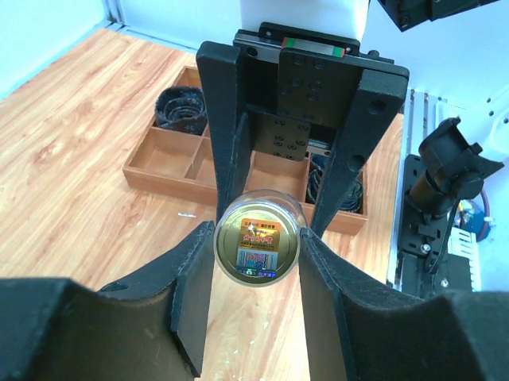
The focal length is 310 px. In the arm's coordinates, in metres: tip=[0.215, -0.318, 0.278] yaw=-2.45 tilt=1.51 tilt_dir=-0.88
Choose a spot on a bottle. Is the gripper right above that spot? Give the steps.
Bottle: at (257, 240)
Going straight down, the gripper lands at: (257, 231)
Offset right in the image ≈ 0.000 m
Offset up in the image ≈ -0.009 m
Image right, in the arm's axes = (cos(yaw), sin(yaw)) = (cos(-2.45), sin(-2.45)) = (-0.770, -0.638)
Image up, in the arm's axes = (-sin(yaw), cos(yaw)) = (0.638, -0.770)
Move = offset right × image right + offset up × image up = 0.000 × (-0.770, -0.638) + (-0.009) × (0.638, -0.770) = (-0.006, 0.007) m
Target = tip + move = (0.215, -0.318) + (-0.006, 0.007) = (0.209, -0.311) m
Distance to move = √((-0.006)² + 0.007²) = 0.009 m
Lined up (within 0.02 m)? 0.009 < 0.02, so yes
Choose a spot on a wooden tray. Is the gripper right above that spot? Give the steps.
Wooden tray: at (170, 163)
Going straight down, the gripper lands at: (257, 231)
Offset right in the image ≈ -0.135 m
Offset up in the image ≈ 0.260 m
Image right, in the arm's axes = (cos(yaw), sin(yaw)) = (cos(-2.45), sin(-2.45)) = (-0.770, -0.638)
Image up, in the arm's axes = (-sin(yaw), cos(yaw)) = (0.638, -0.770)
Move = offset right × image right + offset up × image up = -0.135 × (-0.770, -0.638) + 0.260 × (0.638, -0.770) = (0.270, -0.114) m
Target = tip + move = (0.215, -0.318) + (0.270, -0.114) = (0.485, -0.432) m
Distance to move = √(0.270² + (-0.114)²) = 0.293 m
Lined up (within 0.02 m)? 0.293 ≥ 0.02, so no
